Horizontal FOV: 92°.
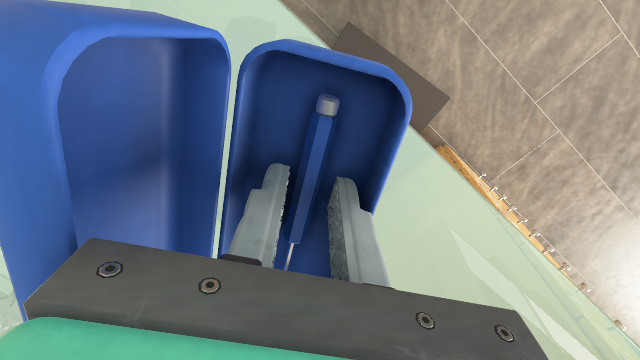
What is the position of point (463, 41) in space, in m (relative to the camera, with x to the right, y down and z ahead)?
(0.477, -0.460, 1.032)

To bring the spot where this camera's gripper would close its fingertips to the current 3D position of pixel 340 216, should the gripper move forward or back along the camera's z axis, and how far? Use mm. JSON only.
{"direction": "back", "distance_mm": 34}

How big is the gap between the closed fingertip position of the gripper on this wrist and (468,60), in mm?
1106

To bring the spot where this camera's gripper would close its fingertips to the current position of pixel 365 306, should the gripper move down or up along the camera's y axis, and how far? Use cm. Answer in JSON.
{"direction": "down", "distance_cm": 2.6}

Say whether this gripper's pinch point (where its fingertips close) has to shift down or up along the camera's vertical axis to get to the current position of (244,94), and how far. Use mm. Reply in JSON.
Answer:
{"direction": "up", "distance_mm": 38}

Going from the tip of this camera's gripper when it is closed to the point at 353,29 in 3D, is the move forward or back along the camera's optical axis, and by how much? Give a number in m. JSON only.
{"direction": "forward", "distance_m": 0.801}

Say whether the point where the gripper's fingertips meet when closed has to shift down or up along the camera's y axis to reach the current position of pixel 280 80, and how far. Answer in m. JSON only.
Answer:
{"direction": "up", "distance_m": 0.051}

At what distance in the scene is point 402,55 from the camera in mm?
1065

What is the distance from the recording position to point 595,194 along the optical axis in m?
1.238

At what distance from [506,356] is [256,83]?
5.15 inches

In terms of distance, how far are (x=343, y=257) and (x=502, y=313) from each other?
0.049 m

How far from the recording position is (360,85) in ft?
0.473

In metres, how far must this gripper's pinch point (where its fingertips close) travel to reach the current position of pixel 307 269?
0.063

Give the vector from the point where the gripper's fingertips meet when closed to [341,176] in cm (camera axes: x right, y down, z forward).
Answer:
(1.7, -0.6, 0.1)

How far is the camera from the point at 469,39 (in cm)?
102.7

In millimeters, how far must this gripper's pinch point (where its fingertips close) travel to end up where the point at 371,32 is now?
1024

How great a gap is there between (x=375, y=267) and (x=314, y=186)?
0.202 feet

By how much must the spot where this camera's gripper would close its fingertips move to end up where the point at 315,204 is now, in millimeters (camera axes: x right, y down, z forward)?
(3, 10, 11)

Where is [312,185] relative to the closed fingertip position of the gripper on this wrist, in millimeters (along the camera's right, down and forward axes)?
(2, -1, -9)

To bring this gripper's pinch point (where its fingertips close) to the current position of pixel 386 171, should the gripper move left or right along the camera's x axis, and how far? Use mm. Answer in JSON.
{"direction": "right", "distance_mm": 34}
